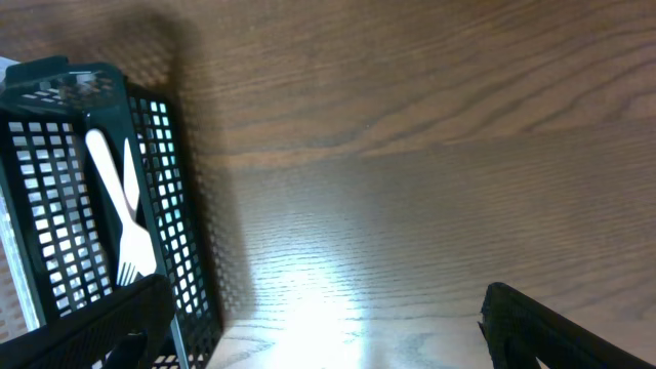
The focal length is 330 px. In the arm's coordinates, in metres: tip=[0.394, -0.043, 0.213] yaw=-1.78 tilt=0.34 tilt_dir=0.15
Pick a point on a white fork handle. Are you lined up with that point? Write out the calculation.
White fork handle: at (96, 142)
Going straight down, the gripper lands at: (356, 194)
Error right in the picture ≈ -0.262 m
Error up in the picture ≈ 0.049 m
Picture right, in the arm's axes = (cos(yaw), sin(yaw)) = (cos(-1.78), sin(-1.78)) = (-0.208, -0.978)
Picture up, in the arm's axes = (-sin(yaw), cos(yaw)) = (0.978, -0.208)
Move = error right × picture right + error up × picture up = -0.262 × (-0.208, -0.978) + 0.049 × (0.978, -0.208) = (0.102, 0.246) m
New position = tip + move = (0.394, -0.043) + (0.102, 0.246) = (0.496, 0.203) m
Length of the move = √(0.102² + 0.246²) = 0.266 m
Lined up (within 0.02 m)? 0.266 ≥ 0.02, so no
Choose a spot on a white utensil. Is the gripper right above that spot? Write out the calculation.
White utensil: at (135, 247)
Going straight down, the gripper lands at: (356, 194)
Error right in the picture ≈ -0.220 m
Error up in the picture ≈ -0.057 m
Picture right, in the arm's axes = (cos(yaw), sin(yaw)) = (cos(-1.78), sin(-1.78)) = (-0.208, -0.978)
Picture up, in the arm's axes = (-sin(yaw), cos(yaw)) = (0.978, -0.208)
Move = error right × picture right + error up × picture up = -0.220 × (-0.208, -0.978) + (-0.057) × (0.978, -0.208) = (-0.010, 0.227) m
New position = tip + move = (0.394, -0.043) + (-0.010, 0.227) = (0.384, 0.184) m
Length of the move = √((-0.010)² + 0.227²) = 0.227 m
Lined up (within 0.02 m)? 0.227 ≥ 0.02, so no
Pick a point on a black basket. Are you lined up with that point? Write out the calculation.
Black basket: at (63, 98)
Going straight down, the gripper lands at: (356, 194)
Error right in the picture ≈ -0.255 m
Error up in the picture ≈ 0.086 m
Picture right, in the arm's axes = (cos(yaw), sin(yaw)) = (cos(-1.78), sin(-1.78)) = (-0.208, -0.978)
Picture up, in the arm's axes = (-sin(yaw), cos(yaw)) = (0.978, -0.208)
Move = error right × picture right + error up × picture up = -0.255 × (-0.208, -0.978) + 0.086 × (0.978, -0.208) = (0.137, 0.232) m
New position = tip + move = (0.394, -0.043) + (0.137, 0.232) = (0.531, 0.189) m
Length of the move = √(0.137² + 0.232²) = 0.269 m
Lined up (within 0.02 m)? 0.269 ≥ 0.02, so no
